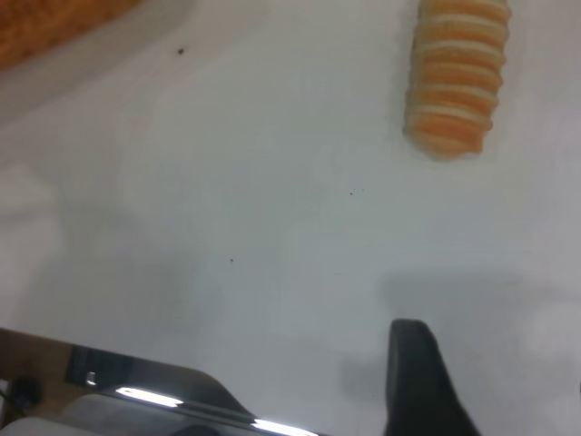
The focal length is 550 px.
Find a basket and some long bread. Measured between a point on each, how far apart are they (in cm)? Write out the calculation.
Basket: at (54, 27), depth ≈ 44.7 cm
Long bread: at (458, 78), depth ≈ 37.1 cm
Offset across the image ≈ 30.6 cm
Depth offset = 44.7 - 37.1 = 7.6 cm
Straight-line distance = √(offset across the image² + depth offset²) = √(30.6² + 7.6²) = 31.5 cm
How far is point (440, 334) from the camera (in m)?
0.395
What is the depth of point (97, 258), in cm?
43.5
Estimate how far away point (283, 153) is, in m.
0.425
